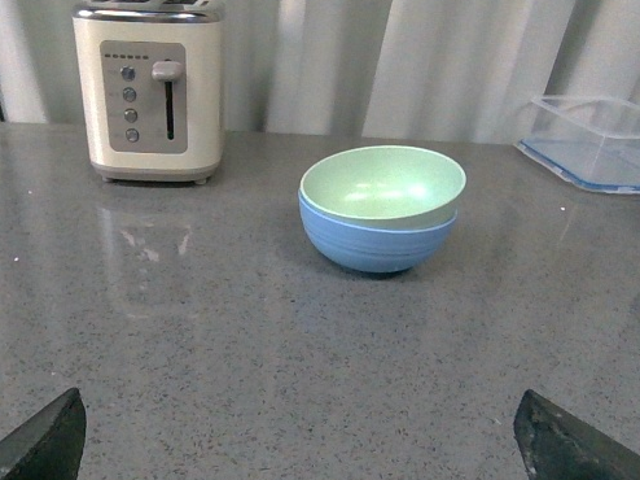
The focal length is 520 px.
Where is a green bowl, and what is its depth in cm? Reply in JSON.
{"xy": [386, 187], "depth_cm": 48.7}
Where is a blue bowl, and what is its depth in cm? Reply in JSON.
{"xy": [367, 249], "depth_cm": 40.6}
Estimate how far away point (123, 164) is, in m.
0.567
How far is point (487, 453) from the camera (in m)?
0.282
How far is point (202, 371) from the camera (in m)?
0.329
